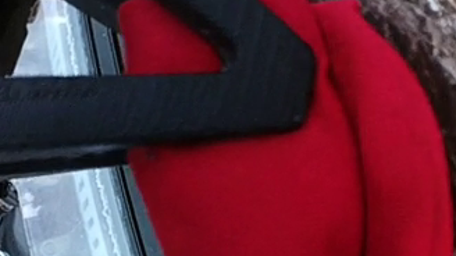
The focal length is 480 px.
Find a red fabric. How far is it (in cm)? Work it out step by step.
Location: (270, 223)
Edge pixels: (163, 247), (442, 151)
Size in pixels = √((442 - 163)² + (247 - 151)²) = 295 px
Physical size ≈ 4.6 cm
Distance = focal length × physical size / size in pixels = 480 × 4.6 / 295 = 7.5 cm
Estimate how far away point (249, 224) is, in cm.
6.9
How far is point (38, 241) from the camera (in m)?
0.48
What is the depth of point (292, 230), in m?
0.07
